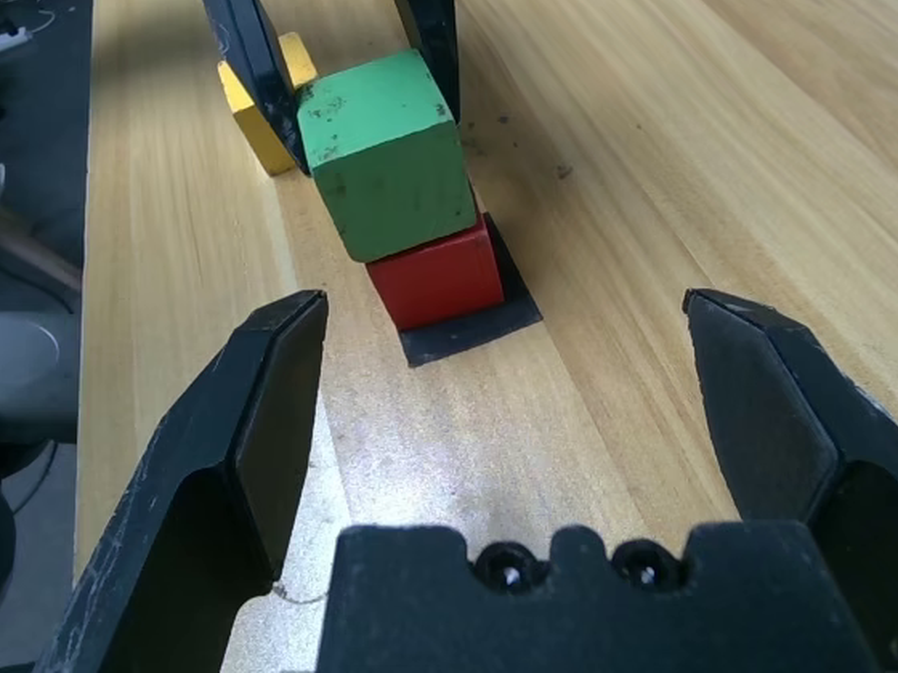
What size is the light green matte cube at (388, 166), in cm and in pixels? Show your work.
Physical size ≈ 5.5 cm
Edges: (356, 68), (415, 245)
Apparent size = √((415 − 356)² + (245 − 68)²) = 187 px
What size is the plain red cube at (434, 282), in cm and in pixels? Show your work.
Physical size ≈ 4.0 cm
Edges: (385, 304), (494, 257)
Apparent size = √((494 − 385)² + (304 − 257)²) = 119 px
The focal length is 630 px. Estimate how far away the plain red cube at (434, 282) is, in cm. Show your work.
Depth = focal length × physical size ÷ apparent size = 630 × 4.0 ÷ 119 = 21.2 cm
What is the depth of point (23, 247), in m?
1.385
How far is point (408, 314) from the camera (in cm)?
21.9
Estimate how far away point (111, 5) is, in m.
0.407
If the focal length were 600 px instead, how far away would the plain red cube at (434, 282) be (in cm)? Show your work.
Depth = focal length × physical size ÷ apparent size = 600 × 4.0 ÷ 119 = 20.2 cm
